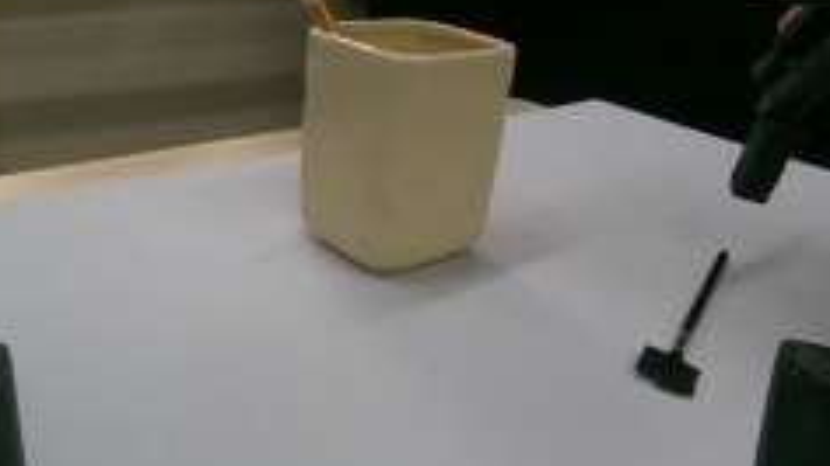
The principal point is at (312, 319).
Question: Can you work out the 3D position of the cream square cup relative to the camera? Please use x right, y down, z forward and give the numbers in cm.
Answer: (4.2, -10.6, 33.4)

